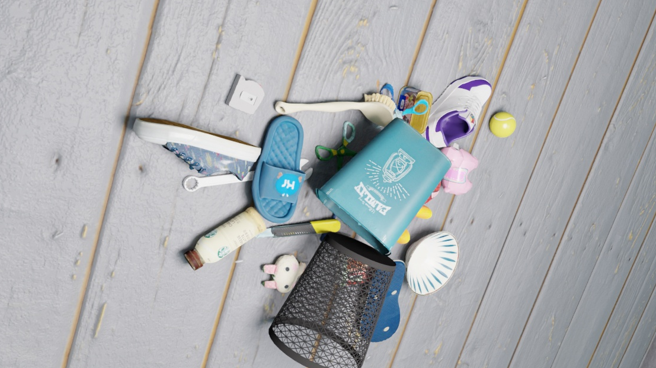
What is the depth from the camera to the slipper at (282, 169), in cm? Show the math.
Edge pixels: (297, 119), (267, 220)
Real span parallel to the image plane ≈ 20.6 cm
Span in pixels = √((297 - 267)² + (220 - 119)²) = 105 px
Focal length ≈ 540 px
Depth = focal length × real span / span in pixels = 540 × 20.6 / 105 = 105.9 cm
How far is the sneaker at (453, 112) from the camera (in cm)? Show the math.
Edge pixels: (471, 76), (438, 148)
Real span parallel to the image plane ≈ 18.4 cm
Span in pixels = √((471 - 438)² + (148 - 76)²) = 79 px
Depth = focal length × real span / span in pixels = 540 × 18.4 / 79 = 125.8 cm
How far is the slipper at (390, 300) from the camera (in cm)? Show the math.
Edge pixels: (404, 262), (362, 331)
Real span parallel to the image plane ≈ 20.0 cm
Span in pixels = √((404 - 362)² + (331 - 262)²) = 81 px
Depth = focal length × real span / span in pixels = 540 × 20.0 / 81 = 133.3 cm
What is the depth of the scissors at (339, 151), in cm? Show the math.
Edge pixels: (317, 159), (355, 127)
Real span parallel to the image plane ≈ 10.6 cm
Span in pixels = √((355 - 317)² + (159 - 127)²) = 50 px
Depth = focal length × real span / span in pixels = 540 × 10.6 / 50 = 114.5 cm
